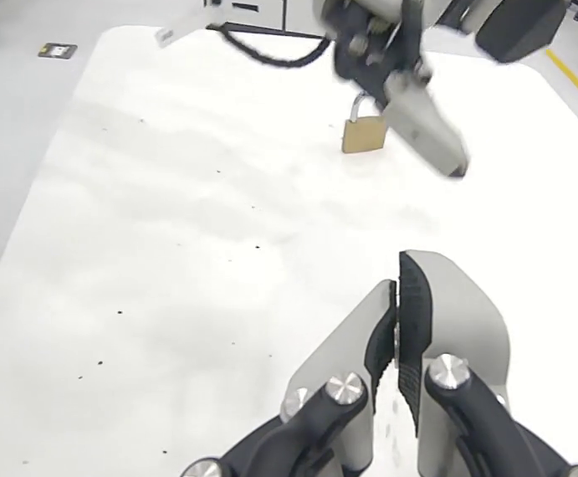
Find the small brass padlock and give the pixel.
(364,133)
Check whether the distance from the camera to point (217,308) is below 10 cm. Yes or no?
No.
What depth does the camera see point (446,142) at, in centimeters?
17.5
